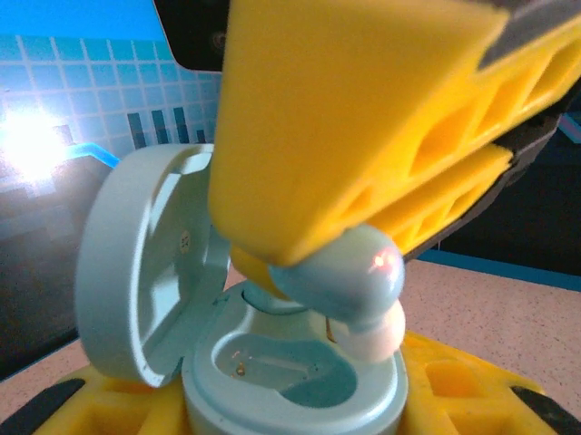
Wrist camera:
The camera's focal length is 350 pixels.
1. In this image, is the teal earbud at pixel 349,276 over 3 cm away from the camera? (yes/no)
Yes.
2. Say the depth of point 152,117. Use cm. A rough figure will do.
Roughly 58 cm.
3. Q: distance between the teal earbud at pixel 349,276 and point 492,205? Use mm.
Roughly 633 mm.
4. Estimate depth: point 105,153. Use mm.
Roughly 530 mm.
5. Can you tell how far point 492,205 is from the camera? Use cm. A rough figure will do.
Roughly 59 cm.
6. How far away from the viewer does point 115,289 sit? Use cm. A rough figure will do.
Roughly 4 cm.
